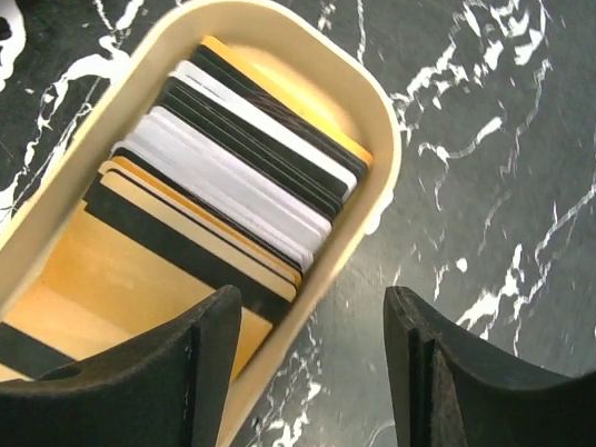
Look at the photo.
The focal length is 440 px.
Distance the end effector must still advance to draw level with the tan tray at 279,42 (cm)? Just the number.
9.4
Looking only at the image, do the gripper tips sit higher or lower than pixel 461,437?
higher
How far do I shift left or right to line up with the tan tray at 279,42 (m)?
0.013 to the left
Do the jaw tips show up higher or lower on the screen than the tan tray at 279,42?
lower
